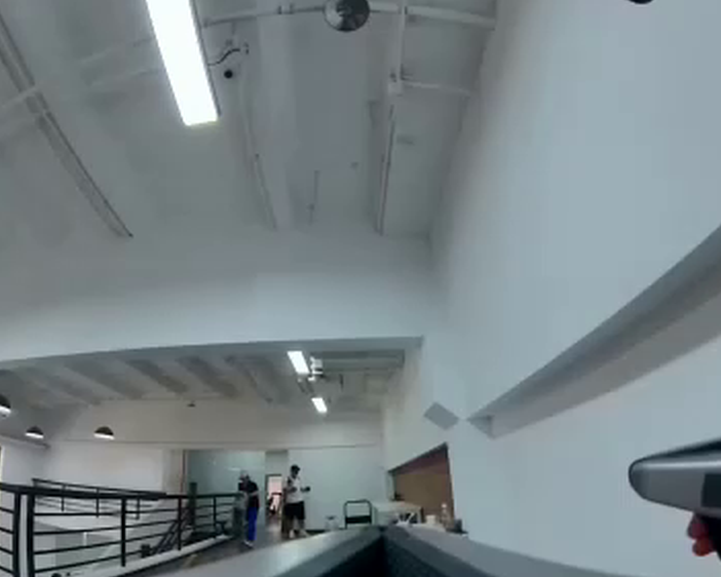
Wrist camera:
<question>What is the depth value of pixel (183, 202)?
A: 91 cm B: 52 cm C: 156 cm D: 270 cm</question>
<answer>D</answer>
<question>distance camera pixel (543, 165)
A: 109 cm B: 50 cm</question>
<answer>A</answer>
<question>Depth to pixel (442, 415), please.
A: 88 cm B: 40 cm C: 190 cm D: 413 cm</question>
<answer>C</answer>
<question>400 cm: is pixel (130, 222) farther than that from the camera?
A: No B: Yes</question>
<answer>A</answer>
